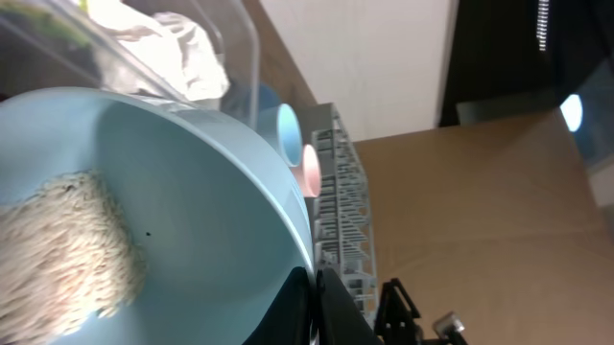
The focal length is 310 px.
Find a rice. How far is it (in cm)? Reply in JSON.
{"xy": [71, 259], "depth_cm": 12.4}
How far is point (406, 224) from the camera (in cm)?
107.0
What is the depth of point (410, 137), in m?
1.171
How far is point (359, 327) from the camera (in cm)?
6.1
